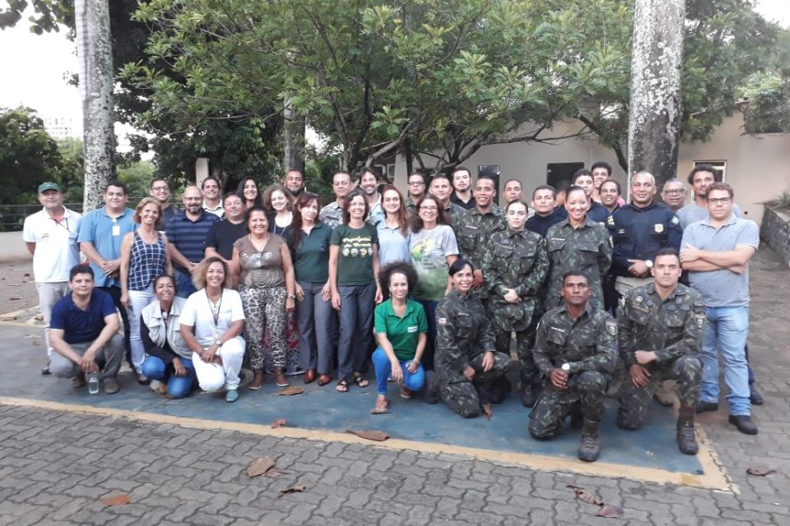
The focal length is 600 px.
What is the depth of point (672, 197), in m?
5.29
